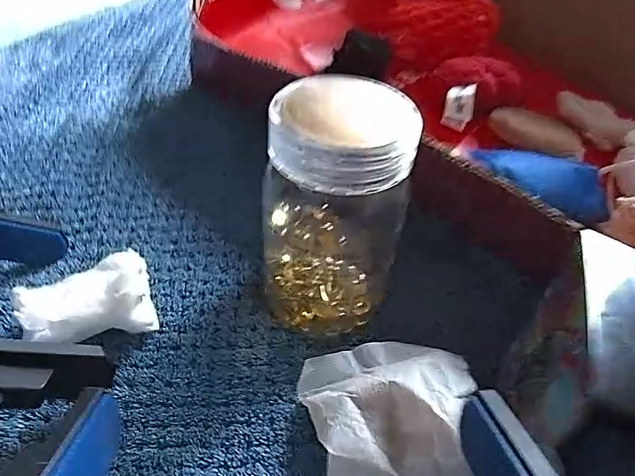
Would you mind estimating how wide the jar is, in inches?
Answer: 1.6
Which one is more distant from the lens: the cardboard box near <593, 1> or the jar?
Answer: cardboard box
